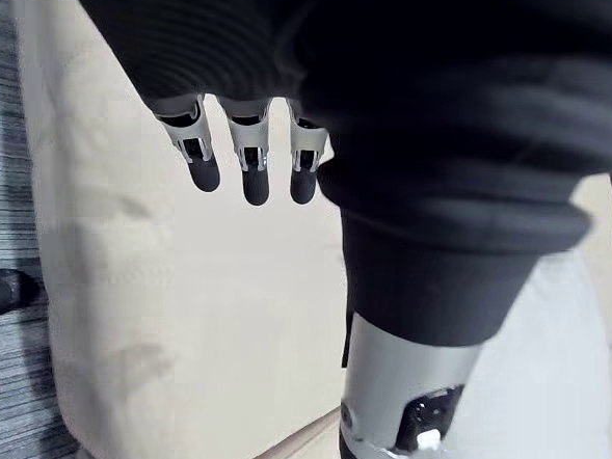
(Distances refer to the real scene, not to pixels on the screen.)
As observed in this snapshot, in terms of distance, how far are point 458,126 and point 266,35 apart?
0.042 meters

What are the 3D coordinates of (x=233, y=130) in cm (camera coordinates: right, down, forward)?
(-3.1, -4.3, 13.9)

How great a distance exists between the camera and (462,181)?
0.168 ft

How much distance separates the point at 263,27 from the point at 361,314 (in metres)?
0.062

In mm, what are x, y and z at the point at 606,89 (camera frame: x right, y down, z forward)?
(43, -20, 44)

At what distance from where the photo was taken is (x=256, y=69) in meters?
0.076

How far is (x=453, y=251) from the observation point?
5.4 cm

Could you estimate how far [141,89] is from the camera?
91 millimetres

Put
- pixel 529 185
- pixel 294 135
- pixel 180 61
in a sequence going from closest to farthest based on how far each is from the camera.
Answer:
pixel 529 185 → pixel 180 61 → pixel 294 135

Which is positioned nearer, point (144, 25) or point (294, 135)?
point (144, 25)

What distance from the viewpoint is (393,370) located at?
0.211ft

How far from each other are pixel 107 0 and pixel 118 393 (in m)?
0.254

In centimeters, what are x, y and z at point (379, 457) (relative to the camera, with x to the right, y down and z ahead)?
(1.8, 5.5, 7.3)

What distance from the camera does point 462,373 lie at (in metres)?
0.063

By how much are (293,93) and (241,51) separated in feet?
0.046

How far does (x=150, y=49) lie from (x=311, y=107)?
1.49 inches

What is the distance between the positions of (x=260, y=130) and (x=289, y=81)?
0.069 meters

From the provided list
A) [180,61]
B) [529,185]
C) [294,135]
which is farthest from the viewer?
[294,135]

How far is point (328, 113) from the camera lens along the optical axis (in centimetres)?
6.2

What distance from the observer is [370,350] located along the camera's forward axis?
67 millimetres

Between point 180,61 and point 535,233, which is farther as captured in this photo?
point 180,61

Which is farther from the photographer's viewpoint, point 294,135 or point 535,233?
point 294,135

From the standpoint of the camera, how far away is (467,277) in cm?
5.5
